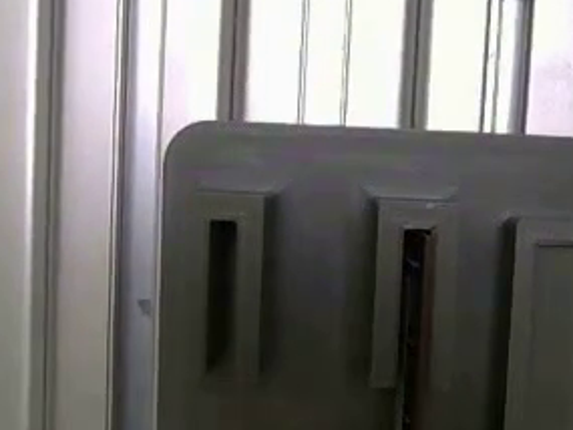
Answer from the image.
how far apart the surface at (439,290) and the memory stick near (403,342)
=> 13 mm
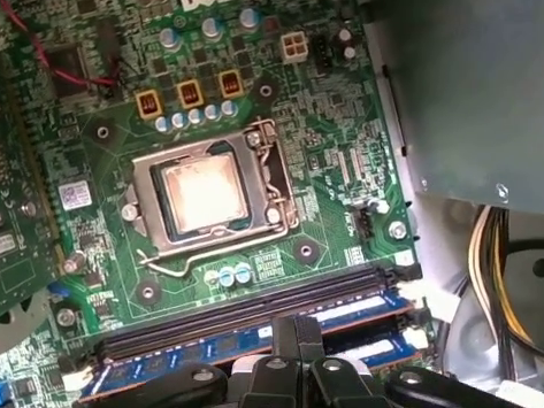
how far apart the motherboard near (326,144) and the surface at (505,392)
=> 133 mm
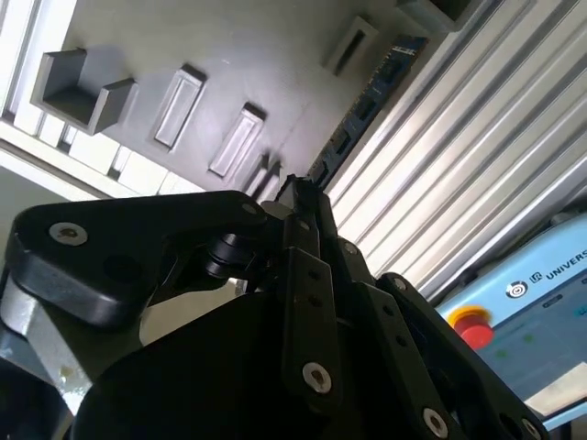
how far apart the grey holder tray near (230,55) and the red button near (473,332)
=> 283 mm
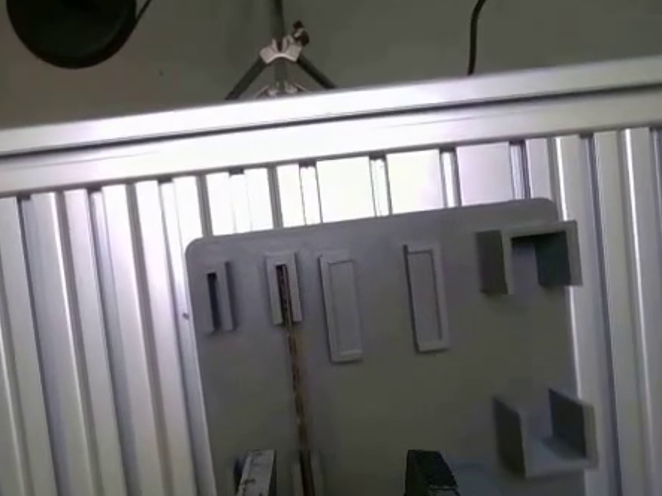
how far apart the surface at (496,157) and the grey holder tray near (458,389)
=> 131 mm
